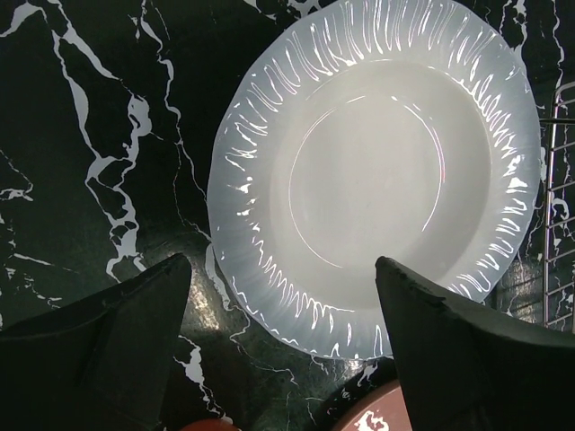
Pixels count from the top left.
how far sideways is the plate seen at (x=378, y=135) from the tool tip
Roughly 6 centimeters right.
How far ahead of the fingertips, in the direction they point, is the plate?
Looks like 10 centimeters.
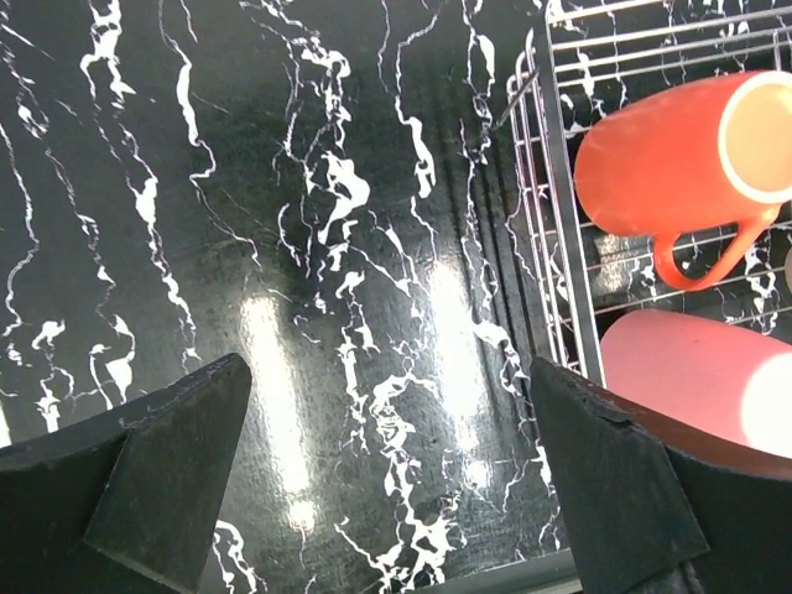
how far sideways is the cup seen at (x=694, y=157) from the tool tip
Roughly 14 centimeters right.
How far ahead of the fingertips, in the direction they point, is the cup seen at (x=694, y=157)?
Looks like 11 centimeters.
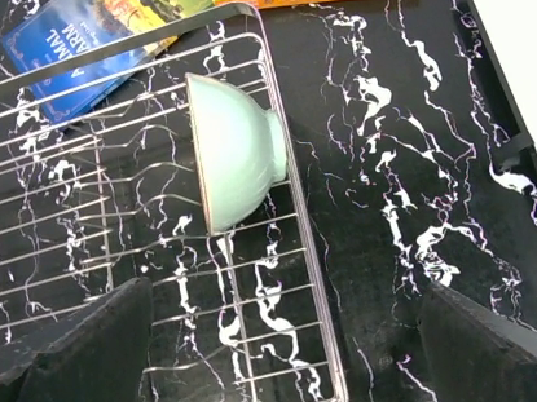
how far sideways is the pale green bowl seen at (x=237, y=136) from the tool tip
Roughly 3 centimeters left.
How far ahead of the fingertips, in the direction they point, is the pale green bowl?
Looks like 18 centimeters.
